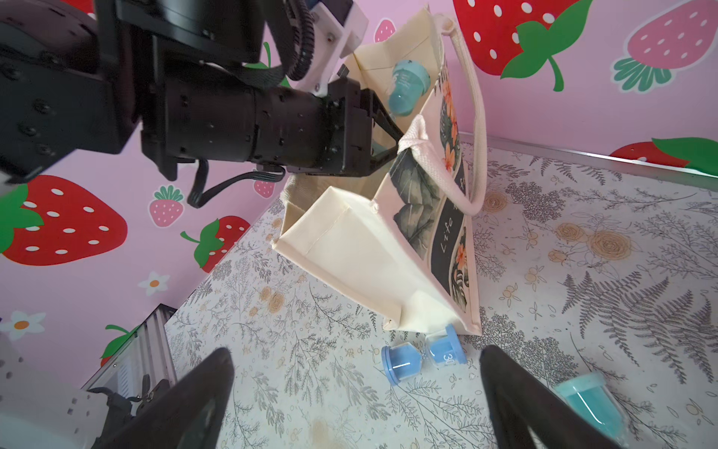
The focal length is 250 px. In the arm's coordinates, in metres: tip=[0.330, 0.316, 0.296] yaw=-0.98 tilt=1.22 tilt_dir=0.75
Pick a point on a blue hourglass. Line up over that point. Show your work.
Blue hourglass: pixel (424, 360)
Where the gripper would land: (451, 428)
Offset right in the picture ≈ -0.020 m
Offset up in the picture ≈ 0.067 m
Picture right, in the arm's axes = (cos(yaw), sin(yaw)) = (cos(-0.98), sin(-0.98)) = (0.557, -0.830)
Picture up, in the arm's axes = (-sin(yaw), cos(yaw)) = (0.830, 0.557)
Move = offset right × picture right + offset up × picture up = -0.020 × (0.557, -0.830) + 0.067 × (0.830, 0.557) = (0.044, 0.054) m
Goal = tip + move = (0.330, 0.316) + (0.044, 0.054) = (0.374, 0.370) m
Distance to move = √(0.044² + 0.054²) = 0.070 m
Already lined up (within 0.02 m)? 0.070 ≥ 0.02, so no
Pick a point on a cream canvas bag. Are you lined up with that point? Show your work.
Cream canvas bag: pixel (361, 256)
Where the gripper would land: (451, 428)
Offset right in the picture ≈ -0.038 m
Offset up in the picture ≈ 0.118 m
Picture right, in the arm's axes = (cos(yaw), sin(yaw)) = (cos(-0.98), sin(-0.98)) = (0.557, -0.830)
Picture up, in the arm's axes = (-sin(yaw), cos(yaw)) = (0.830, 0.557)
Move = offset right × picture right + offset up × picture up = -0.038 × (0.557, -0.830) + 0.118 × (0.830, 0.557) = (0.077, 0.097) m
Goal = tip + move = (0.330, 0.316) + (0.077, 0.097) = (0.407, 0.413) m
Distance to move = √(0.077² + 0.097²) = 0.124 m
Lined up (within 0.02 m)? 0.124 ≥ 0.02, so no
